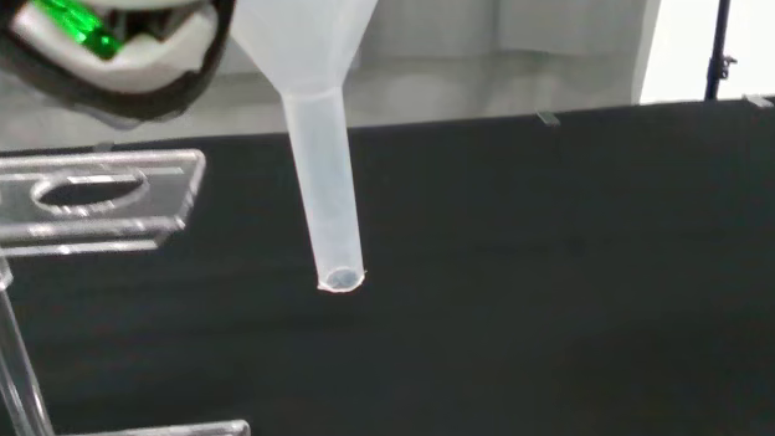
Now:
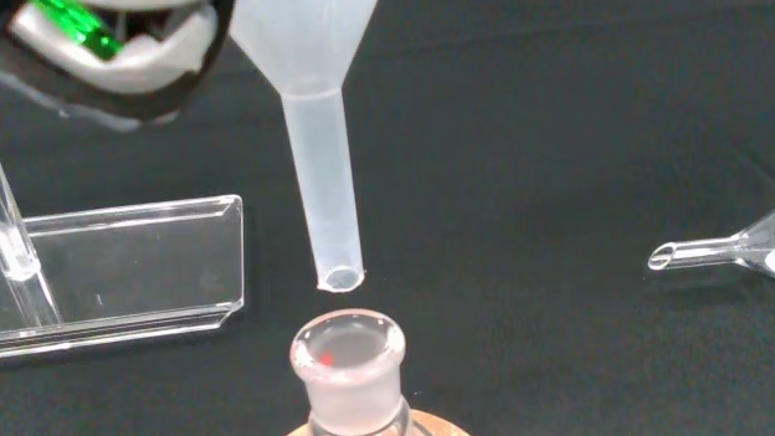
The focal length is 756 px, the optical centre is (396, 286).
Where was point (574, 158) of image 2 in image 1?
[543, 393]
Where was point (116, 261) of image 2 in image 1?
out of view
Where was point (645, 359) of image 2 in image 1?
out of view
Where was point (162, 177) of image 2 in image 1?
[183, 391]
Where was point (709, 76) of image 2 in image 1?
[675, 305]
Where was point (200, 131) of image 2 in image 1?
[221, 340]
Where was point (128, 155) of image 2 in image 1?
[156, 365]
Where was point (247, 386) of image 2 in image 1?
out of view
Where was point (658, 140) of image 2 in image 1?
[620, 379]
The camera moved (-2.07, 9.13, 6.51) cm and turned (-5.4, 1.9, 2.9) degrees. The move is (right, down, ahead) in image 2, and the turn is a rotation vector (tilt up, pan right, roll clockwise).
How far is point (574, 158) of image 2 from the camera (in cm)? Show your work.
In image 1: (543, 393)
Lens distortion: small
Corrected for the turn = (543, 393) rotated by (5.4, -1.9, -2.9) degrees = (519, 314)
Disparity in y = 314 - 158 = 156 px
Pixels from centre = 314 - 286 = 28 px
Depth = (focal length · move down - pixels from centre · move ahead) / disparity = (756 · 9.13 - 28 · 6.51) / 156 = (6902.28 - 182.28) / 156 = 6720 / 156 = 43.1 cm
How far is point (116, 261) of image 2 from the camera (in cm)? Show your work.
In image 1: out of view, so can't triangulate
Depth ≈ 36.2 cm
